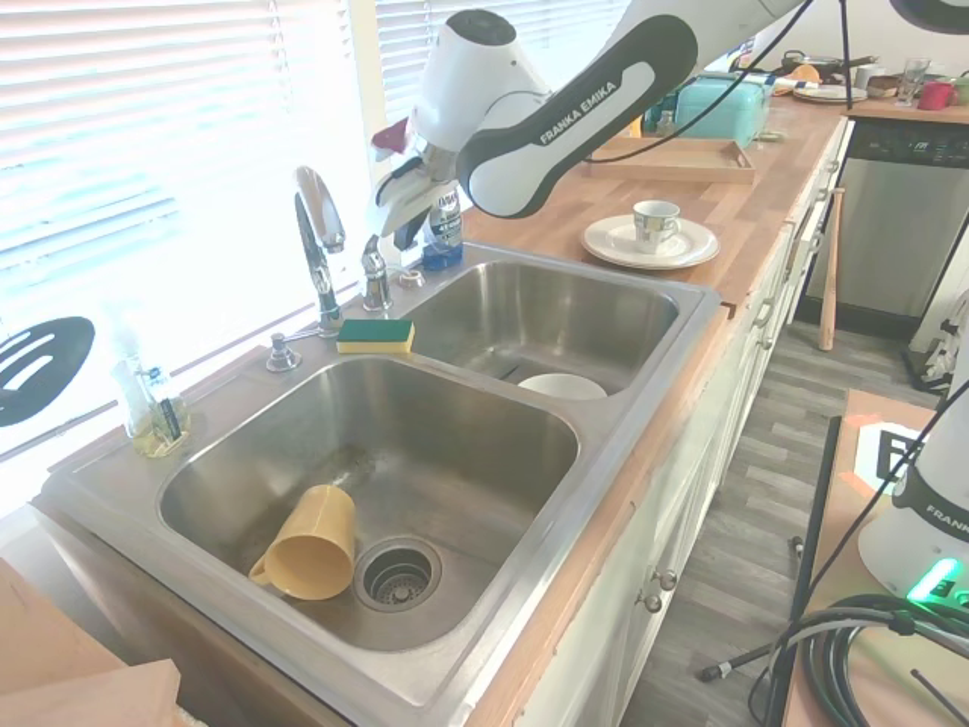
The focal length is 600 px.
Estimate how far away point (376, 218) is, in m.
0.72
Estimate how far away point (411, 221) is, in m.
0.80
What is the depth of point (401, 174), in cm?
68.7
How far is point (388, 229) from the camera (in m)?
0.73
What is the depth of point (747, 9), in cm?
48.3
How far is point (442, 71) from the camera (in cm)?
61.0
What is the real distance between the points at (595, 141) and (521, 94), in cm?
12.7
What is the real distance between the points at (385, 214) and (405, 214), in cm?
4.2
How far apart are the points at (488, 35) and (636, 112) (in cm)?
17.7
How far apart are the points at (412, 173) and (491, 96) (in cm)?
13.5
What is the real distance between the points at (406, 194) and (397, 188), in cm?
1.4
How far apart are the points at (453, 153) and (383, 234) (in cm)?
13.0
